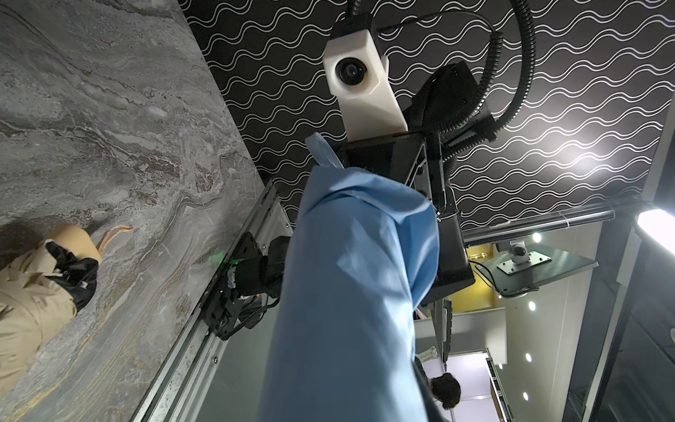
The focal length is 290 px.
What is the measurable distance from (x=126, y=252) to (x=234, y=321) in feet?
0.694

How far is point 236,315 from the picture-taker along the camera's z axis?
511 mm

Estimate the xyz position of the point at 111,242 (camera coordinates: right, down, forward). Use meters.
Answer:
(-0.259, 0.034, 0.345)

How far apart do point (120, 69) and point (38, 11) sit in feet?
0.294

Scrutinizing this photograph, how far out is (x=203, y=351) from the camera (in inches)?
17.41

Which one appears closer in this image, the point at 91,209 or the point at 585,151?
the point at 91,209

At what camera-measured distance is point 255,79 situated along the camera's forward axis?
2.148ft

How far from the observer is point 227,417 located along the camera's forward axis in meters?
0.456

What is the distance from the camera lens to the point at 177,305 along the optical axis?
1.361 ft

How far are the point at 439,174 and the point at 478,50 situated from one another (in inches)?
19.01

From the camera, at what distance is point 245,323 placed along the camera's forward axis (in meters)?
0.529

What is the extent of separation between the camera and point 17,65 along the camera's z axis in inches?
11.53

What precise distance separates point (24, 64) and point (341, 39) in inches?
12.97

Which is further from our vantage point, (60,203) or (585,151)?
(585,151)

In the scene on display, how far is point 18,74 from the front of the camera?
29.1cm

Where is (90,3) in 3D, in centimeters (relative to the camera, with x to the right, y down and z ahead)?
(-31.1, -24.6, 37.9)

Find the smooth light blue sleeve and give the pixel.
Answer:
[350, 298]

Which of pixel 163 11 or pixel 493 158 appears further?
pixel 493 158
